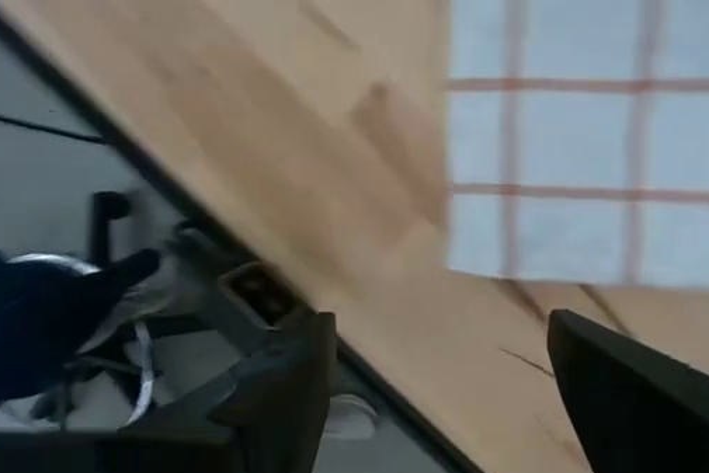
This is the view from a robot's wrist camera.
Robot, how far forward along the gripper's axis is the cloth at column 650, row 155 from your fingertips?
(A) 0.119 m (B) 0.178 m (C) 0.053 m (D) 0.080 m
(A) 0.119 m
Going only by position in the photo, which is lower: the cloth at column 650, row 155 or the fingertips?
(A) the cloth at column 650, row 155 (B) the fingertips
(B) the fingertips
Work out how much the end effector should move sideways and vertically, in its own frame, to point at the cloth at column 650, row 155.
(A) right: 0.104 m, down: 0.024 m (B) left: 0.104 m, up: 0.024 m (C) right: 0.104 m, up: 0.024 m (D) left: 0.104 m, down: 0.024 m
(C) right: 0.104 m, up: 0.024 m
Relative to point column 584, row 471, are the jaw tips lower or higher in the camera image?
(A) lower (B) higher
(B) higher
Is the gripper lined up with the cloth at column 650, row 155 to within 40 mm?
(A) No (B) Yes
(A) No
